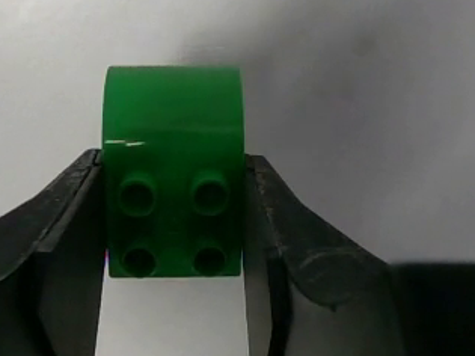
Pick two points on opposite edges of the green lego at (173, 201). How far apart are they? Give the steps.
Actual span: about 5.1 cm
Edges: (173, 67), (173, 276)
Span in the image = 276 - 67 = 209 px
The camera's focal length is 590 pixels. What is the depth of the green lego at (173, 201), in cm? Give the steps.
Distance from the camera = focal length * actual span / span in the image = 590 * 5.1 / 209 = 14.4 cm
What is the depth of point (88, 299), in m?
0.112
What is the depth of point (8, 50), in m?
0.192
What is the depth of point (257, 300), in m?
0.100
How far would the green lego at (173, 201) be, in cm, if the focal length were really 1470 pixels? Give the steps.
Distance from the camera = focal length * actual span / span in the image = 1470 * 5.1 / 209 = 35.9 cm
